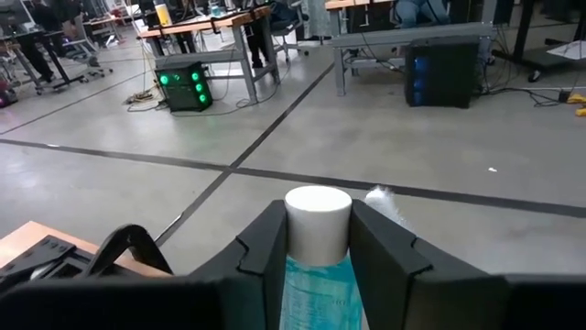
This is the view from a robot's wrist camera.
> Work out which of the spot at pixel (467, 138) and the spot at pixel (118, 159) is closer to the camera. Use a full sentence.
Checking the spot at pixel (467, 138) against the spot at pixel (118, 159), the one with less depth is the spot at pixel (467, 138).
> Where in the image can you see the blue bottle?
(316, 284)
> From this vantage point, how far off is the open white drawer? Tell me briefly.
I can't spot any open white drawer.
